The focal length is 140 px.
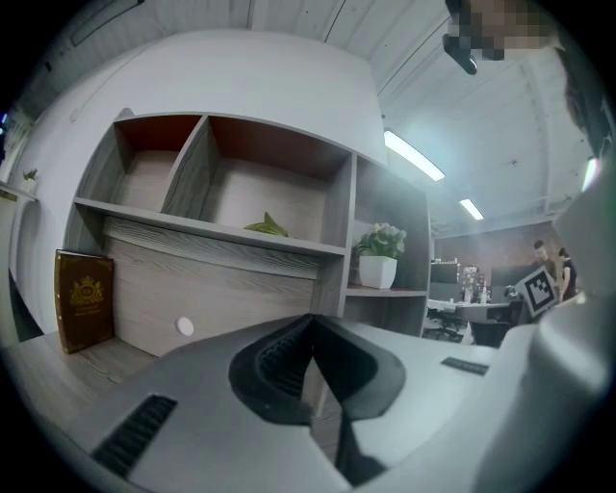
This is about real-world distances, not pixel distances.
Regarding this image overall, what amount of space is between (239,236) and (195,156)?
18.9cm

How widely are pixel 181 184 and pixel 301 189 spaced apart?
268 mm

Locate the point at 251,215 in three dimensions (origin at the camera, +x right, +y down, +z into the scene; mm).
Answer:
(-137, -71, 323)

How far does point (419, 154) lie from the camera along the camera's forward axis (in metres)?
1.300

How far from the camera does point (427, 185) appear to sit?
90.57 inches

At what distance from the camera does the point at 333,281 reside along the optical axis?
0.834ft

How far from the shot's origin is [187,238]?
0.264 metres

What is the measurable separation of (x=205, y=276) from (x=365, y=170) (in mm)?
441

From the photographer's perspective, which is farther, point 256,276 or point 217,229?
point 256,276

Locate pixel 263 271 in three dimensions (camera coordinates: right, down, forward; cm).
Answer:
(-10.3, 5.7, 31.0)

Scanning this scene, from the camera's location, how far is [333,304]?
237 mm

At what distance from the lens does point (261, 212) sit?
33.0 cm

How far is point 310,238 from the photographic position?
35.8cm

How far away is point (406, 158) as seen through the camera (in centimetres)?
141.5

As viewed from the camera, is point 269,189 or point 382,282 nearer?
point 382,282

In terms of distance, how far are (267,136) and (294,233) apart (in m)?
0.222

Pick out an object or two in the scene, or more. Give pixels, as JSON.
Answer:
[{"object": "brown book", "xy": [84, 298]}]
